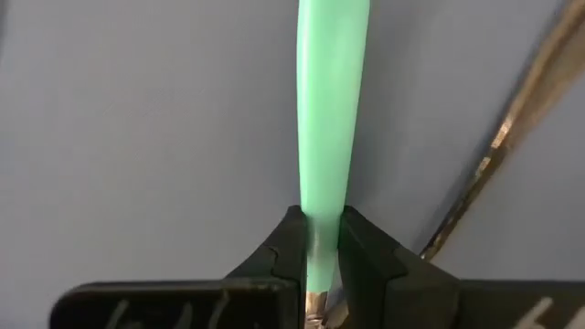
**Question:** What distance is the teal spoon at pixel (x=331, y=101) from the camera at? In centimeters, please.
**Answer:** 8.1 centimeters

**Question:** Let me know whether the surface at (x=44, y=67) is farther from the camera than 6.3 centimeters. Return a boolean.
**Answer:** true

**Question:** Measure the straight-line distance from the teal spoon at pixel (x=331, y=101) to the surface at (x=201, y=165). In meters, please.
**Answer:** 0.060 meters

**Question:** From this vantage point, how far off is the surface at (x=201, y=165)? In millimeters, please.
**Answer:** 114 millimeters

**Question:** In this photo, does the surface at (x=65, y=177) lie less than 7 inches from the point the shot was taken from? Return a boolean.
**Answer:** true

